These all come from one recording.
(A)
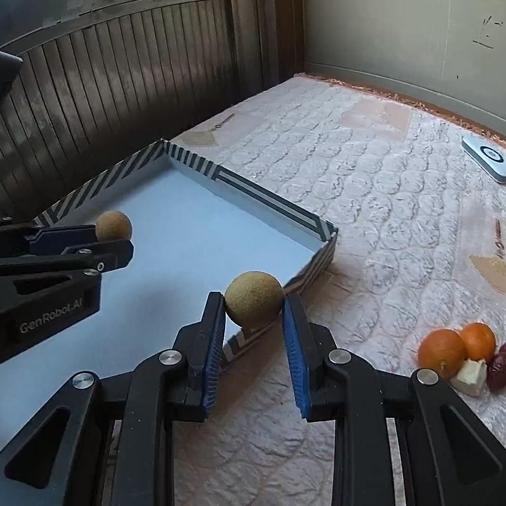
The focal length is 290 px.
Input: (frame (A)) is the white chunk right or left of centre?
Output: right
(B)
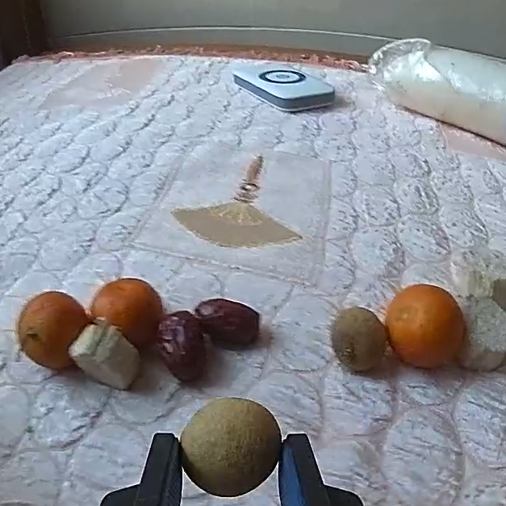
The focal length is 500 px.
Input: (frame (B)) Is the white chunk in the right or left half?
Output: left
